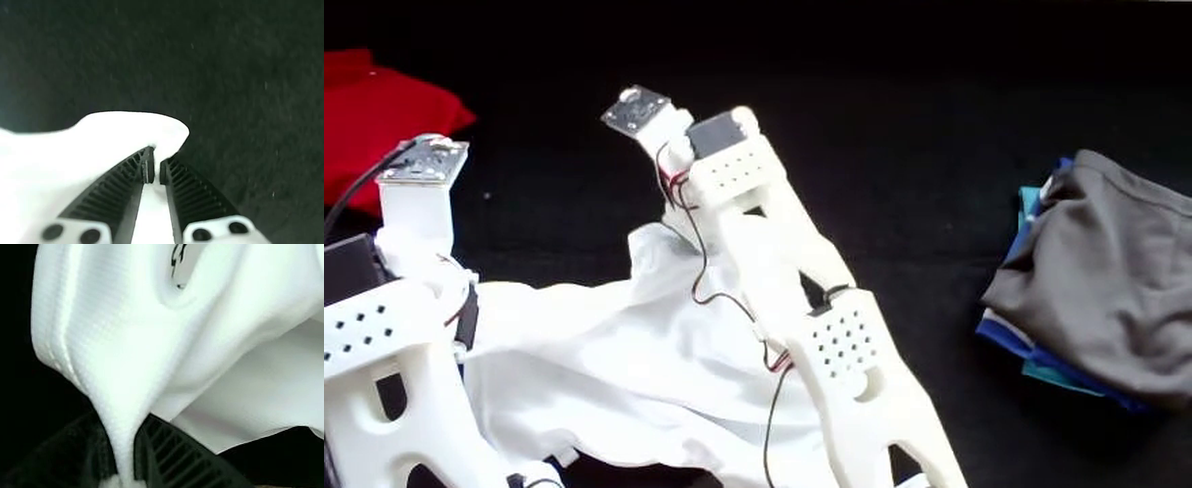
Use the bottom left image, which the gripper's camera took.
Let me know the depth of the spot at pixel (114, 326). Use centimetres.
12.4 cm.
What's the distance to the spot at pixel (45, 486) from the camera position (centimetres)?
9.8 cm.
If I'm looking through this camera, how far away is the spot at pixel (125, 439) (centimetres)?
12.1 cm.
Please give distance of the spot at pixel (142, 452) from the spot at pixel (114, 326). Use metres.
0.034 m.
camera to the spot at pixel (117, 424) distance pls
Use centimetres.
12.1 cm.
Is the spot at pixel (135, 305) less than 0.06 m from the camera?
Nope.
